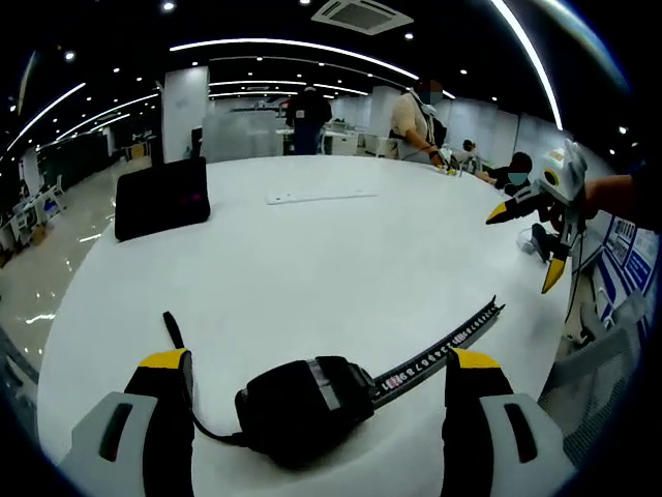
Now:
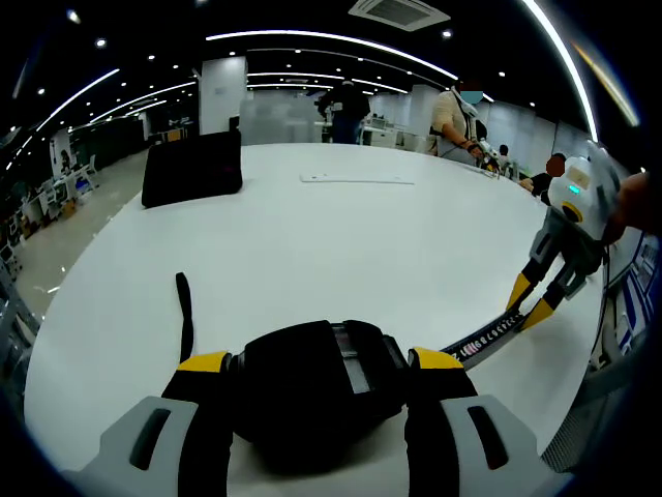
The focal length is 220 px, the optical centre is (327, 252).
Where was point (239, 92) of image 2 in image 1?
[201, 103]
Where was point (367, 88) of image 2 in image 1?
[328, 92]
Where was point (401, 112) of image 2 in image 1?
[362, 114]
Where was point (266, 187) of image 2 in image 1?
[234, 212]
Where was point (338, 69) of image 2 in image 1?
[299, 75]
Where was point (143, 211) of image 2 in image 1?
[118, 245]
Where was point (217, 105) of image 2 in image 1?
[180, 117]
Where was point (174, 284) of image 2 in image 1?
[163, 323]
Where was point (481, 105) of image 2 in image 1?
[442, 102]
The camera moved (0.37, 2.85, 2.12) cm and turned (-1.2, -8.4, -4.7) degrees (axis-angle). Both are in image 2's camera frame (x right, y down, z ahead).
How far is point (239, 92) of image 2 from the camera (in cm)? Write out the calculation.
Same point in image 1: (201, 103)
Lens distortion: too large to triangulate
Depth: about 340.0 cm
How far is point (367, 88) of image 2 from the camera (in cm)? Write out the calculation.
Same point in image 1: (328, 92)
Lens distortion: too large to triangulate
Depth: about 510.6 cm
